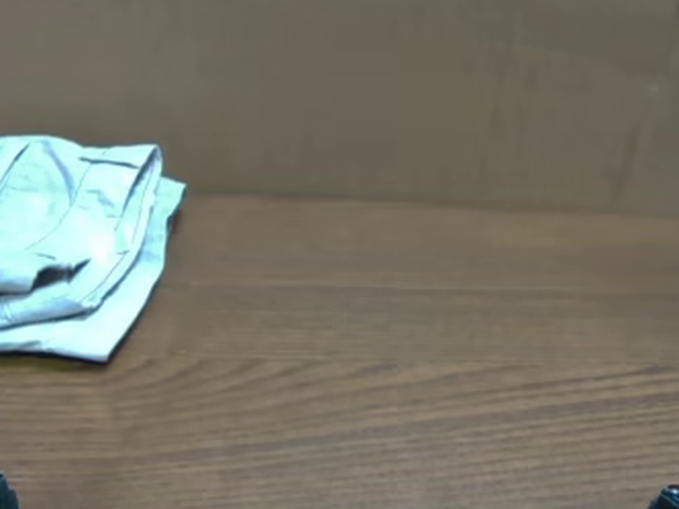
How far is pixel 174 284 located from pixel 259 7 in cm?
24.5

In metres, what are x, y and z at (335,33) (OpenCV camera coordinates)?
(-0.004, -0.186, 0.565)

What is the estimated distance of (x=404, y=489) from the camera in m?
0.321

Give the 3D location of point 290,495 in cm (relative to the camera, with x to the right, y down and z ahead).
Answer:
(-2.3, 11.5, 31.1)

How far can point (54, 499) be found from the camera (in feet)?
0.969

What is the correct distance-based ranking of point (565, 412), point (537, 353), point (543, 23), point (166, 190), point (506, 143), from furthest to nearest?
point (506, 143) > point (543, 23) > point (166, 190) > point (537, 353) > point (565, 412)

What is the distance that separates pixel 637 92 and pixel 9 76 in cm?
55.6

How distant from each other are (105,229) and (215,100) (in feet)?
0.566

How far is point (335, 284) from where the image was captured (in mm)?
491

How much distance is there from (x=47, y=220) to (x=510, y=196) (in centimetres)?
41.8

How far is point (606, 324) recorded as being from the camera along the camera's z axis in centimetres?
47.5

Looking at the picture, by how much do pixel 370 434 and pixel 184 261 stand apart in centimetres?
21.6

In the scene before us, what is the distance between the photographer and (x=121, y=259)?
0.446 meters

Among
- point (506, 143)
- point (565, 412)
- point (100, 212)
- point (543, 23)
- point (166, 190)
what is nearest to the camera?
point (565, 412)

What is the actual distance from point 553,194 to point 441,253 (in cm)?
17.1

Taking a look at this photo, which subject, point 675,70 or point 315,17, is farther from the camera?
point 675,70

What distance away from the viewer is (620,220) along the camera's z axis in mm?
647

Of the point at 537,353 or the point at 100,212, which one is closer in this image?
the point at 537,353

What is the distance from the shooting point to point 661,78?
1.989 feet

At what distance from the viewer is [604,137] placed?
62.9 cm

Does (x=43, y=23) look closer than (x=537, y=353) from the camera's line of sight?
No

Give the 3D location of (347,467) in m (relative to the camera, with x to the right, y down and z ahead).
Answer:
(0.004, 0.108, 0.331)

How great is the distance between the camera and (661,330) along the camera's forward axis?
477mm
